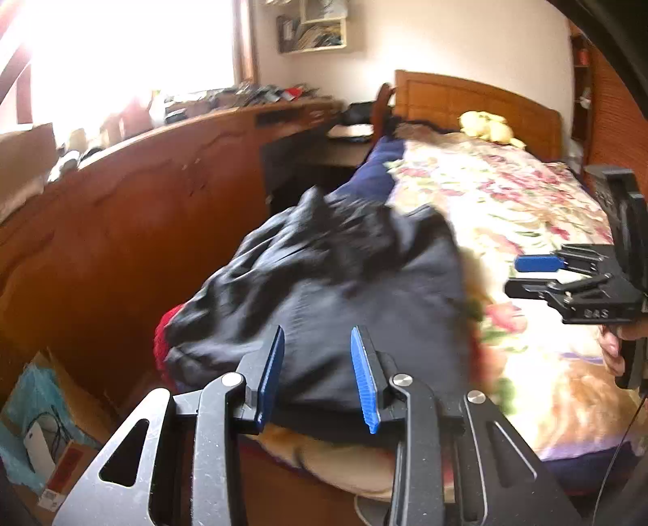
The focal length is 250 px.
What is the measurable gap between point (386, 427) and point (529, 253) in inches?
20.51

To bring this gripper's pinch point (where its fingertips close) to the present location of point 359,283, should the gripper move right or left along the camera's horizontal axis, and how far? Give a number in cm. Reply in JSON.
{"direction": "right", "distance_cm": 3.8}

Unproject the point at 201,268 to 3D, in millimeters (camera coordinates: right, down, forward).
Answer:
(-394, -13, 785)

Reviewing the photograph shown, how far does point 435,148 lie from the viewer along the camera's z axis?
42.68 inches

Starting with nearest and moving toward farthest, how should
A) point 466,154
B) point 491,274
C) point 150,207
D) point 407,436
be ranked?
point 407,436, point 491,274, point 150,207, point 466,154

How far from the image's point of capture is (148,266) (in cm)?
57.9

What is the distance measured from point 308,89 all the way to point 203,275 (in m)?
1.794

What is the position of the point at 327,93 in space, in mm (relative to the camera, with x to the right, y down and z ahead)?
(75, -1474, 1681)

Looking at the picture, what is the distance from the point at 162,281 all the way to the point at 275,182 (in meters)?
0.816

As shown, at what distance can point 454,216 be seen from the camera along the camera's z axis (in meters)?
0.492

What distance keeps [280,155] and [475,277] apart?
1171 mm

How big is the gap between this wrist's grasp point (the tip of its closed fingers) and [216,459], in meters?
0.090

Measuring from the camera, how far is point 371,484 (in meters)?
0.141

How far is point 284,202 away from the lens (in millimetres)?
1351

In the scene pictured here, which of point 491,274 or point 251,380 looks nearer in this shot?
point 251,380

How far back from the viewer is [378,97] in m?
0.975

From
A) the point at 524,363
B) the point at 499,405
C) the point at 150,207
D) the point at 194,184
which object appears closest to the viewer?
the point at 499,405

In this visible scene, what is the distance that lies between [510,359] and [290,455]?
0.808ft

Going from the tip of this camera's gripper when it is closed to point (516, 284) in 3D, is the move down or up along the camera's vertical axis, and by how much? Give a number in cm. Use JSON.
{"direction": "up", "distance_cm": 2.3}

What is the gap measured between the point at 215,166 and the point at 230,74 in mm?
1023

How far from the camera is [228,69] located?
1121 mm

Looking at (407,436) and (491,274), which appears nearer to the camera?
(407,436)

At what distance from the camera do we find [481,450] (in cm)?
4.3

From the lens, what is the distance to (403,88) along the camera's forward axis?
1.400 m

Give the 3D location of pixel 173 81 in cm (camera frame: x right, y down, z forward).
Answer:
(-75.1, -98.8, 84.9)

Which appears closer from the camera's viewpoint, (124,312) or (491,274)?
(491,274)

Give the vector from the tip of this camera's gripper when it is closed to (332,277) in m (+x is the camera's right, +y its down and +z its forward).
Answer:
(0.013, -0.030, 0.097)
